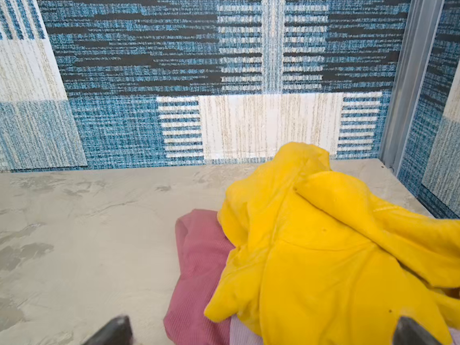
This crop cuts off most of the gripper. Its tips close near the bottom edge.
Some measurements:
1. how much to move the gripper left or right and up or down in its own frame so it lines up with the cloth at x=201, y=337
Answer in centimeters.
Left 4.2 cm, down 9.2 cm.
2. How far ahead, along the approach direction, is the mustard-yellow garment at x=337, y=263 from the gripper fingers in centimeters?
6.4 cm.
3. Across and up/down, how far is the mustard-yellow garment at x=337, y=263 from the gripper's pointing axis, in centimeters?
Right 4.7 cm, down 2.7 cm.
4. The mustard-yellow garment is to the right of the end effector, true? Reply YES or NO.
YES.
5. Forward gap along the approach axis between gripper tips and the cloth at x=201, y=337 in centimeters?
6.5 cm.
